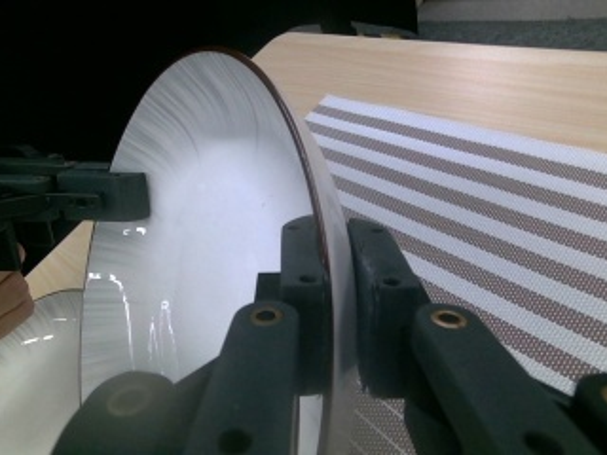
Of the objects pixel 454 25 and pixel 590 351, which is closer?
pixel 590 351

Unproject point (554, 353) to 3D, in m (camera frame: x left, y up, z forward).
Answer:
(-0.123, -0.062, 0.203)

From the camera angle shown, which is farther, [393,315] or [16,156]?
[16,156]

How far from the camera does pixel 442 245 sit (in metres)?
0.261

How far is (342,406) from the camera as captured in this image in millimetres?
78

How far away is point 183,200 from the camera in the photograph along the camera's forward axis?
189mm

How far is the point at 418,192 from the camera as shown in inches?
11.56

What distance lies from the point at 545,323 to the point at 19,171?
28.1 cm

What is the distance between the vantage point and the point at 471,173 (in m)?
0.286

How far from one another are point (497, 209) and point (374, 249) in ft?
0.664

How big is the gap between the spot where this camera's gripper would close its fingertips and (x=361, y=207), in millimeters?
198

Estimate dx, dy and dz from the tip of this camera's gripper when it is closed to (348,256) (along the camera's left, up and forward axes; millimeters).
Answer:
(-3, 0, -20)

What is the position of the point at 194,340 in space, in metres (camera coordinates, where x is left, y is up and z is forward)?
(0.050, -0.052, 0.188)

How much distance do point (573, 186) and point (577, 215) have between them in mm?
22

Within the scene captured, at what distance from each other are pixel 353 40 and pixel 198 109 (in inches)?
13.68

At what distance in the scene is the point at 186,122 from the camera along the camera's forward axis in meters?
0.168

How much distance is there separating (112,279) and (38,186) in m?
0.057

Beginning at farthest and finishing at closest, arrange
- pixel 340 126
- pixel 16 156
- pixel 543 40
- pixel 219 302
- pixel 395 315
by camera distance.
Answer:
pixel 543 40
pixel 340 126
pixel 16 156
pixel 219 302
pixel 395 315

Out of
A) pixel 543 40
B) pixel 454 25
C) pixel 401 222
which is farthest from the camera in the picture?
pixel 454 25

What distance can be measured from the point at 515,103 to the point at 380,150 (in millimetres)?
104

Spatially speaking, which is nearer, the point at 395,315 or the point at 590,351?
the point at 395,315

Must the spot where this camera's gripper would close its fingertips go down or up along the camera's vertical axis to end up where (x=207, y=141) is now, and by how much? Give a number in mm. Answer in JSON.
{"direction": "up", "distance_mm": 41}

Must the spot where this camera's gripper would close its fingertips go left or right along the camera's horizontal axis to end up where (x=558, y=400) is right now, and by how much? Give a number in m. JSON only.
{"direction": "right", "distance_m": 0.028}

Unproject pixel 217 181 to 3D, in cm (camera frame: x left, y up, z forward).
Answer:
(3.6, 1.9, 17.1)

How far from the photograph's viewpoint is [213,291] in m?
0.182

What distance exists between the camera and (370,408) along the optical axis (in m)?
0.220

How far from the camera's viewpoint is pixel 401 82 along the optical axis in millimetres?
376
